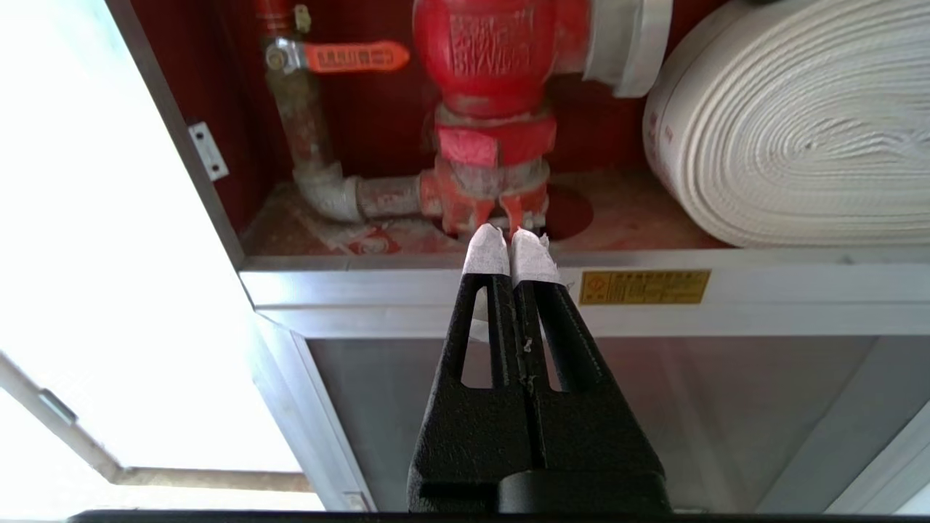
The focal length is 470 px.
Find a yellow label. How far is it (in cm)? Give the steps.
Pixel: (644, 287)
Edges: (580, 287), (705, 287)
Apparent size = 705 - 580 = 125 px
Real size ≈ 9.2 cm
Depth = focal length * real size / apparent size = 470 * 9.2 / 125 = 34.6 cm
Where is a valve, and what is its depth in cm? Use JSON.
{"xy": [494, 65], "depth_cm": 29.9}
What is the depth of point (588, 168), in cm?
47.1
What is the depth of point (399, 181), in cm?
41.2
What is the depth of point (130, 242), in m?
0.649
